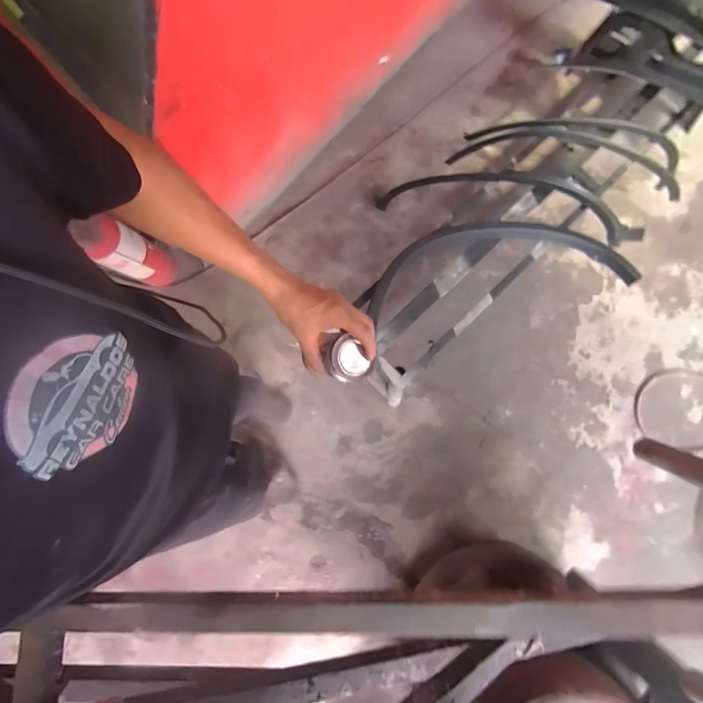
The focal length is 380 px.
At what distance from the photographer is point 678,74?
1.08 meters

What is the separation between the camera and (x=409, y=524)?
130.6cm

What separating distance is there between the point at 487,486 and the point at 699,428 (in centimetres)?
77.7

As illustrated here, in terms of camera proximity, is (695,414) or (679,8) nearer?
(679,8)

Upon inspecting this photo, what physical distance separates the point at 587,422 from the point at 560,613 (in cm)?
128.0

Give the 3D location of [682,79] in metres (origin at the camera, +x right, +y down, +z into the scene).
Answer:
(0.947, -0.776, 1.091)

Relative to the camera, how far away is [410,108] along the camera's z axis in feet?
4.79

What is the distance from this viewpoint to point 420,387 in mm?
1337

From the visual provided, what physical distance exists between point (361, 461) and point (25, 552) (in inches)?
44.60

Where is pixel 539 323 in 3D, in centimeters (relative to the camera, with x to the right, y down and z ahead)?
(68.7, -10.4, 139.3)

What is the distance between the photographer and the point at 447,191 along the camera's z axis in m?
1.37

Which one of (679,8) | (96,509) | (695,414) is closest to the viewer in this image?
(96,509)

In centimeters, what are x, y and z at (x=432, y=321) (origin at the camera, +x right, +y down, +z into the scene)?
(30.0, -11.2, 140.9)

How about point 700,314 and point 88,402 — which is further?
point 700,314

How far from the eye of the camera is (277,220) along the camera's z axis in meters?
1.39

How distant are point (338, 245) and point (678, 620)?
1311 millimetres

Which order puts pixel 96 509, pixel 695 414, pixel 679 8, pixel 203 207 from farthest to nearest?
1. pixel 695 414
2. pixel 679 8
3. pixel 203 207
4. pixel 96 509

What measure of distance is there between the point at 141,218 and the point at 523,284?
4.247 feet

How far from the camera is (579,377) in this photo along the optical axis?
1399 millimetres

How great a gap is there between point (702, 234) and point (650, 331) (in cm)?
45.1

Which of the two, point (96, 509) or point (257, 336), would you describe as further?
point (257, 336)

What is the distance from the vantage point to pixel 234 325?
1356 millimetres

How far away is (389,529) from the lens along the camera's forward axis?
4.277 feet
